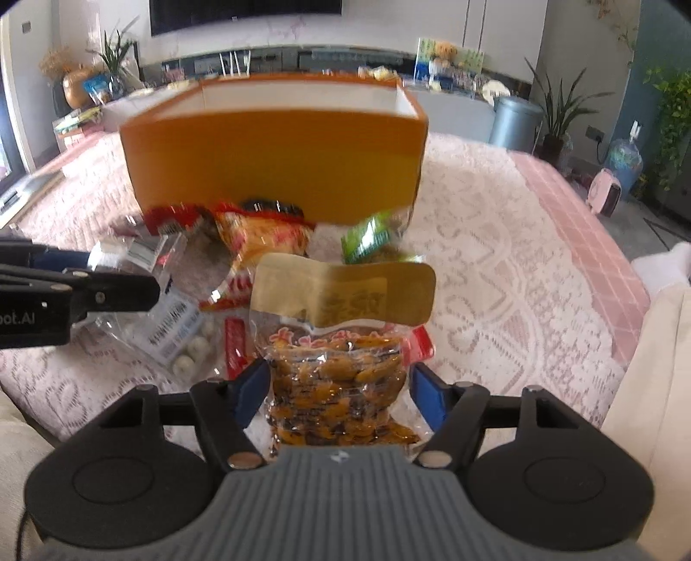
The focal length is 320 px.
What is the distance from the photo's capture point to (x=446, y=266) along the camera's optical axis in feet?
0.871

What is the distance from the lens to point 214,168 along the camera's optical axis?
27.0 centimetres

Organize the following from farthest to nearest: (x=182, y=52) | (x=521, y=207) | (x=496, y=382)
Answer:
(x=182, y=52)
(x=521, y=207)
(x=496, y=382)

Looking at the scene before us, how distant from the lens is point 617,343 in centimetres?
21.3

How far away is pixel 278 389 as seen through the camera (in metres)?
0.119

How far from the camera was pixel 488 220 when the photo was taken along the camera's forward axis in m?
0.326

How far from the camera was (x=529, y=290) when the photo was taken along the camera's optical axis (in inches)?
9.98

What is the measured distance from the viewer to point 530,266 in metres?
0.276

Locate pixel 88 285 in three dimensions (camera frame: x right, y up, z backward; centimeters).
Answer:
(-12.1, 0.3, -11.9)

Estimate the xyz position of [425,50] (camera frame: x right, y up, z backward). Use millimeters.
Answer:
(469, 1368, -1406)

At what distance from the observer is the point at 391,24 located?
132.6 cm

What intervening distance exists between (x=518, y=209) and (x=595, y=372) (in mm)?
232

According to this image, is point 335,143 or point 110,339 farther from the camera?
point 335,143

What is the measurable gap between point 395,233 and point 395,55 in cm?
186.0

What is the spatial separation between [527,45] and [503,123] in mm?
690

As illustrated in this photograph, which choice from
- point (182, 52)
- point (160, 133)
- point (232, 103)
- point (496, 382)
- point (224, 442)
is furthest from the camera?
point (182, 52)

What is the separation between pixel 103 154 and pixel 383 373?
2.131 feet

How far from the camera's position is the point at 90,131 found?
4.702 ft

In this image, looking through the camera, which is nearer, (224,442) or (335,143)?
(224,442)

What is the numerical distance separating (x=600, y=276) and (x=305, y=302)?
33.6 cm

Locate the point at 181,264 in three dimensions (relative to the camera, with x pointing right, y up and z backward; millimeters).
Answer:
(-137, 23, -250)

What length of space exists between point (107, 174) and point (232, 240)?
15.07 inches

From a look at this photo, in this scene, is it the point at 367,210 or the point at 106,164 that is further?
the point at 106,164
